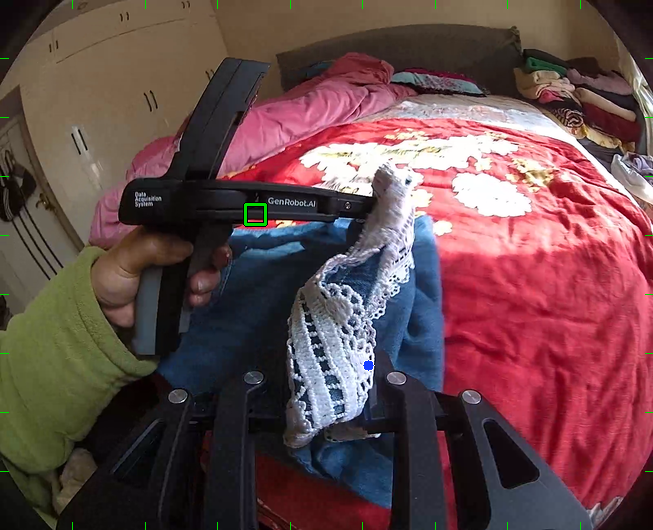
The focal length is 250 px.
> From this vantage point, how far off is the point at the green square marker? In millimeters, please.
119 mm
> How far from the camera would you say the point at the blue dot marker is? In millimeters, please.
85 mm
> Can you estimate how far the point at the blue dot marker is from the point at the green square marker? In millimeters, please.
86 mm
